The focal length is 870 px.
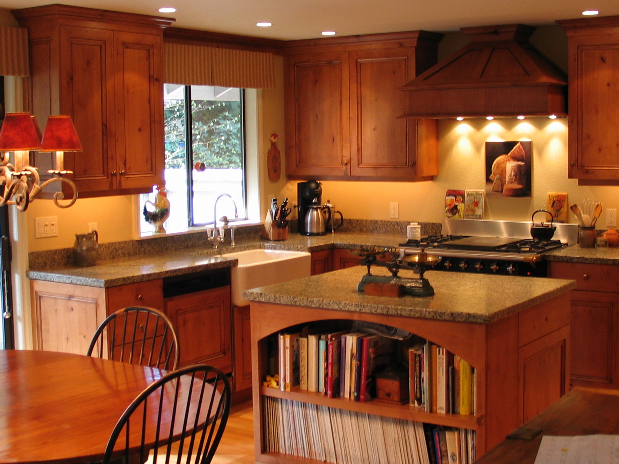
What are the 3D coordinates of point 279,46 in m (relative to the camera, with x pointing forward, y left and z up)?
(6.42, 0.22, 1.37)

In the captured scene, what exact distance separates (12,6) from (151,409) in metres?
2.71

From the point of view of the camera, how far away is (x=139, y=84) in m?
5.07

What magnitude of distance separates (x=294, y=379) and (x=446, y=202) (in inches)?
111

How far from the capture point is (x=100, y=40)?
4805 millimetres

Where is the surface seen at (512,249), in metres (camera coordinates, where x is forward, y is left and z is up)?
(5.39, -1.26, -0.11)

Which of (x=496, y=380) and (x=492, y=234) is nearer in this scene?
(x=496, y=380)

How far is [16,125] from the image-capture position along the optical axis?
117 inches

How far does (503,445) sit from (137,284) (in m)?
2.87

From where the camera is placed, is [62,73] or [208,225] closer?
[62,73]

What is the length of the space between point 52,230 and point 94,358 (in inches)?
65.1

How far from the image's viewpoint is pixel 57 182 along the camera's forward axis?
467 cm

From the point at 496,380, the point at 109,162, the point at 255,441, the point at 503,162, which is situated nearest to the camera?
the point at 496,380

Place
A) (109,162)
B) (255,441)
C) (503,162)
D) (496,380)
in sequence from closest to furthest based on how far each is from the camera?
(496,380) → (255,441) → (109,162) → (503,162)

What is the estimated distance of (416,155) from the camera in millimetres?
6088

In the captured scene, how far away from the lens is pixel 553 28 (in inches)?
225

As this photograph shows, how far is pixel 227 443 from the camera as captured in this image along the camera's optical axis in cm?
464

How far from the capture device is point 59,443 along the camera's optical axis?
2527 millimetres

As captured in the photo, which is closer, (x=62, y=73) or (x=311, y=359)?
(x=311, y=359)

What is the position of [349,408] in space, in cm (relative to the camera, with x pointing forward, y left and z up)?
(372, -17, -76)

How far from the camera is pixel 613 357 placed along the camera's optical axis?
5149 mm

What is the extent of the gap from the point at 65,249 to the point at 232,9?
1689 millimetres

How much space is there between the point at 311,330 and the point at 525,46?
9.34 feet
